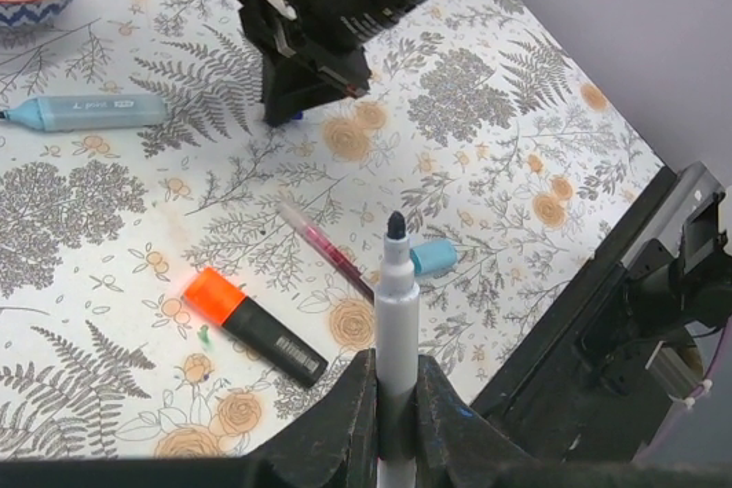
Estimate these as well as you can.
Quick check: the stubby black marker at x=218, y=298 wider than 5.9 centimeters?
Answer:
no
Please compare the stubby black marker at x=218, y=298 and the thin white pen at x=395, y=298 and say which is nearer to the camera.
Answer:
the thin white pen
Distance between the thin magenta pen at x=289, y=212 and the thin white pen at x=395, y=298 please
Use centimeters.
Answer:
approximately 32.6 centimeters
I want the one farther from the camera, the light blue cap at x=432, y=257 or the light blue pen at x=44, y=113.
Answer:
the light blue cap
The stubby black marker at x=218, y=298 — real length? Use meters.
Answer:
approximately 0.103 meters
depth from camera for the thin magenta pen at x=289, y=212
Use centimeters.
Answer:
approximately 41.8 centimeters
